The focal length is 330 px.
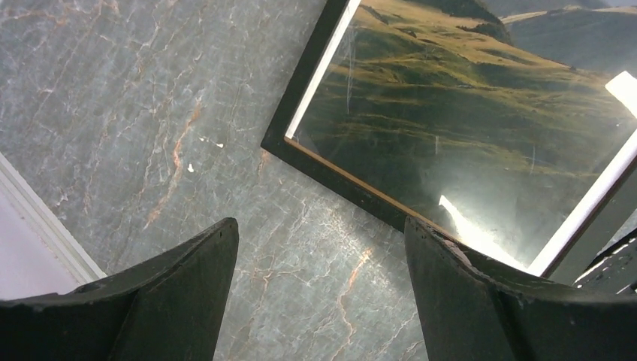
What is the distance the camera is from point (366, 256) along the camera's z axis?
0.384 m

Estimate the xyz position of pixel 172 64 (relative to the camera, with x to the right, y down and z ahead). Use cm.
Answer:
(-18.3, -14.2, 39.1)

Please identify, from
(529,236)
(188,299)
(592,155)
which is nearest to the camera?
(188,299)

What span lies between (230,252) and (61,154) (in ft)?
1.356

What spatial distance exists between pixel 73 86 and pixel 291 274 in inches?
14.17

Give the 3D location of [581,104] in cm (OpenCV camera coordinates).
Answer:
(22.6, -6.7, 28.1)

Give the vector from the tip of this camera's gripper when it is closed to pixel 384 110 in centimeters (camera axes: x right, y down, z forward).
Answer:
(6.4, -9.1, 18.1)

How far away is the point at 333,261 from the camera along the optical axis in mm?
388

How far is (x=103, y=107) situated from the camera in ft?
1.324

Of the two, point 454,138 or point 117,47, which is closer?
point 454,138

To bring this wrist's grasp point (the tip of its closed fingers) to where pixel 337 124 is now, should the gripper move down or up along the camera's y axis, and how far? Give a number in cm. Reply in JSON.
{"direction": "up", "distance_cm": 7.9}

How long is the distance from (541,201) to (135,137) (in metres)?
0.458

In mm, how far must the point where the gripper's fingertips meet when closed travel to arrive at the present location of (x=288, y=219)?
246

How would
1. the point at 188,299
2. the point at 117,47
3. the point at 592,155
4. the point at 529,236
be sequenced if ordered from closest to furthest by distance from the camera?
the point at 188,299 → the point at 592,155 → the point at 529,236 → the point at 117,47

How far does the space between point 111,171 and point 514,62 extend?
0.467m

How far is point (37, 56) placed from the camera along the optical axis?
40.7 cm

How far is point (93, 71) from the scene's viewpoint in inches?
15.80

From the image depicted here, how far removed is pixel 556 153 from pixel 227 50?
0.361m

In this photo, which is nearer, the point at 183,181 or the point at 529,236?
the point at 529,236

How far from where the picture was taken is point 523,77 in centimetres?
29.2

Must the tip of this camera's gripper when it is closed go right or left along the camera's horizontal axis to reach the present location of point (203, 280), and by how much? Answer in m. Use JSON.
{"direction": "left", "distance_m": 0.037}

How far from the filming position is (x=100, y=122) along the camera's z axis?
0.405 metres

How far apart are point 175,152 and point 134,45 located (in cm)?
13.9

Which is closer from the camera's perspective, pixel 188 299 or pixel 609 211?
pixel 188 299

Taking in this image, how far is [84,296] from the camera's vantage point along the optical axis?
2.48 inches

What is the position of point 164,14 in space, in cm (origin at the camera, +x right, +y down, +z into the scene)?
(-19.1, -20.1, 38.7)

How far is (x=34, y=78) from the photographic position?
41.0 centimetres
